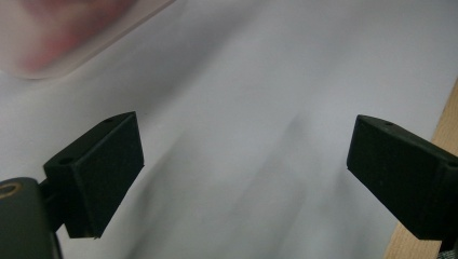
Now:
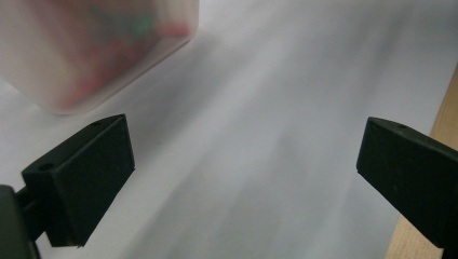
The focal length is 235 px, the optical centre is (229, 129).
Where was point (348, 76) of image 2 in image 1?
[354, 43]
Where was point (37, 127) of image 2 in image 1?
[1, 94]
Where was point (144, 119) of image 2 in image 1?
[128, 86]
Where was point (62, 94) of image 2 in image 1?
[27, 54]
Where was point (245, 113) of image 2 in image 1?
[243, 82]
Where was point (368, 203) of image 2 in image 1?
hidden
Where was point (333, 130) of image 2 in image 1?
[336, 102]
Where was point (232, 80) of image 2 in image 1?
[228, 44]
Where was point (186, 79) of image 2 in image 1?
[176, 41]
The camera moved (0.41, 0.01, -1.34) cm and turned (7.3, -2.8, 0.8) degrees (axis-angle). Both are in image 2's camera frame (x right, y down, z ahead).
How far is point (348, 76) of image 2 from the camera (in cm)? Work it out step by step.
In image 1: (354, 43)
Lens distortion: small
Corrected for the turn = (354, 43) rotated by (-7.3, 2.8, -0.8) degrees = (363, 72)
Disparity in x = 363 - 348 = 15 px
Pixels from centre = 363 - 229 = 134 px
Depth = (focal length * move right - pixels from centre * move ahead) / disparity = (235 * 0.41 - 134 * (-1.34)) / 15 = (96.35 - (-179.56)) / 15 = 275.91 / 15 = 18.4 cm
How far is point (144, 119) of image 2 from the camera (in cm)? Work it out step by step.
In image 1: (128, 86)
Lens distortion: small
Corrected for the turn = (128, 86) rotated by (-7.3, 2.8, -0.8) degrees = (142, 118)
Disparity in x = 142 - 144 = -2 px, too small to triangulate
Depth by eye: about 15.4 cm
